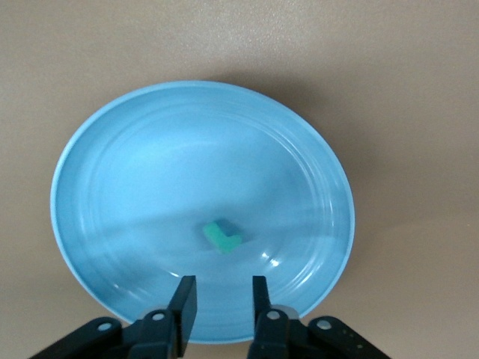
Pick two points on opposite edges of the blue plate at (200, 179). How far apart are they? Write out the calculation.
True size ≈ 19.0 cm
Opposite edges: (58, 164), (348, 255)
Size in pixels = sqrt((348 - 58)^2 + (255 - 164)^2) = 304 px
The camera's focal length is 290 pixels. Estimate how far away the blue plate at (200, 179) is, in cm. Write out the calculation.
Distance = focal length * true size / size in pixels = 290 * 19.0 / 304 = 18.1 cm
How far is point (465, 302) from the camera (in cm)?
23.9
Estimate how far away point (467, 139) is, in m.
0.189
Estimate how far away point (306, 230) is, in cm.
20.5
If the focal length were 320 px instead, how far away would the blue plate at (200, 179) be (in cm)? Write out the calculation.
Distance = focal length * true size / size in pixels = 320 * 19.0 / 304 = 20.0 cm
